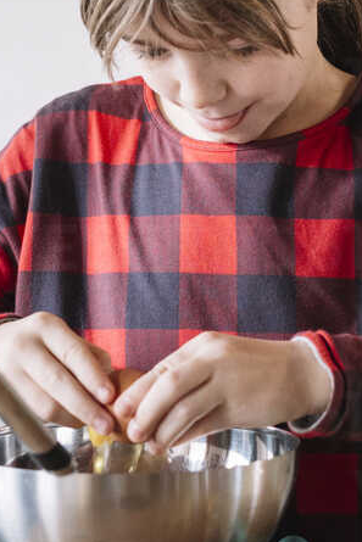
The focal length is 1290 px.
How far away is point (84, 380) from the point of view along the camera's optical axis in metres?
1.04

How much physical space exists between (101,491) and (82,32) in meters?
1.80

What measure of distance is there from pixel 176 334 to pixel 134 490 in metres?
0.48

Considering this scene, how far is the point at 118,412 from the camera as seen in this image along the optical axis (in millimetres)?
1001

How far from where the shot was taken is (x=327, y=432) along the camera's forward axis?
3.41ft

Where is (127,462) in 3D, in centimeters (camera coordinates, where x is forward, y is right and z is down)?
(110, -5, 16)

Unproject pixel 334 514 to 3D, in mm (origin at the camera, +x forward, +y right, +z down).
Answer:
(1356, 162, 258)

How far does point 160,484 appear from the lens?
95 cm

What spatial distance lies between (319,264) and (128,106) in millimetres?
295

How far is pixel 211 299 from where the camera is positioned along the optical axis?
4.60 feet

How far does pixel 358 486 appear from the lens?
1360 millimetres

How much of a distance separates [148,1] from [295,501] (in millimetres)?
550

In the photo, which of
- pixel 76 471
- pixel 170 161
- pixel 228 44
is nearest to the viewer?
pixel 76 471

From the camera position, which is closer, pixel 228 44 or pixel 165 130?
pixel 228 44

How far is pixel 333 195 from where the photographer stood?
1.38m

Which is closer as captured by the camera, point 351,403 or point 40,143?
point 351,403

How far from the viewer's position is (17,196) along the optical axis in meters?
1.47

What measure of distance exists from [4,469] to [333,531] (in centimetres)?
50

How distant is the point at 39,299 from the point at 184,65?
0.38 meters

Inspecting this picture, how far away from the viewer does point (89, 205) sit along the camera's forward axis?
57.8 inches

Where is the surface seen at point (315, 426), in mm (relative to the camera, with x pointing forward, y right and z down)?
(1029, 108, 125)

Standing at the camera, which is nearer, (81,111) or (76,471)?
(76,471)

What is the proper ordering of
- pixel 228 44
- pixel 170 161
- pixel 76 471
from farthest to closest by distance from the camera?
1. pixel 170 161
2. pixel 228 44
3. pixel 76 471
